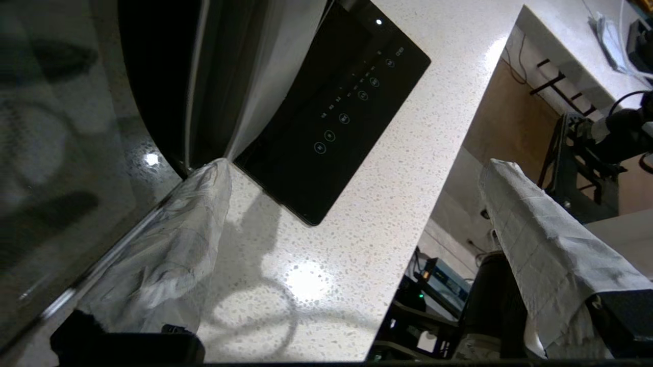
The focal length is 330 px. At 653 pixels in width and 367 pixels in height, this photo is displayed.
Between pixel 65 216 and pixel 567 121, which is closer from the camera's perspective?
pixel 65 216

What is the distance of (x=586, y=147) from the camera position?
24.12 inches

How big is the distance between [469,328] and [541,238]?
562 mm

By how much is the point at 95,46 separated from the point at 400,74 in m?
0.32

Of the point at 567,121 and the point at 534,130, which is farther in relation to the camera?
the point at 534,130

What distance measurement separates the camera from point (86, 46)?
26.0 cm

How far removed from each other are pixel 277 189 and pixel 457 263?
1.35 meters

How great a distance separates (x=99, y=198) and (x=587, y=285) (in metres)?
0.27

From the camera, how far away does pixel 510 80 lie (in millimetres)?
2040

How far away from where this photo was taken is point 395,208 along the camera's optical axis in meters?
0.35

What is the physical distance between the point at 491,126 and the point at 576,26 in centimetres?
114.9

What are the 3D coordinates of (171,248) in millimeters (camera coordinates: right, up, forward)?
(-39, -15, 82)

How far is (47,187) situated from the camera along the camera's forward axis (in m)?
0.22

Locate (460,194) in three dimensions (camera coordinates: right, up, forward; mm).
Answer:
(644, -32, 1582)

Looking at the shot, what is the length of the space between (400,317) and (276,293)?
776 millimetres

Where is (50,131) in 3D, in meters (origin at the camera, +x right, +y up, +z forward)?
(-0.195, 0.040, 0.232)

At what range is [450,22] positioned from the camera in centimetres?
51.8

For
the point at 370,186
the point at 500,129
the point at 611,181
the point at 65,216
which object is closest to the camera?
the point at 65,216

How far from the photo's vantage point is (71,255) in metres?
0.22

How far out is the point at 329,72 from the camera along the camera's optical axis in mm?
371

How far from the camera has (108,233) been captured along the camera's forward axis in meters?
0.23

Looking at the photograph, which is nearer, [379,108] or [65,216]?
[65,216]

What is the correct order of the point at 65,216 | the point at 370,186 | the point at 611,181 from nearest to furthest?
1. the point at 65,216
2. the point at 370,186
3. the point at 611,181
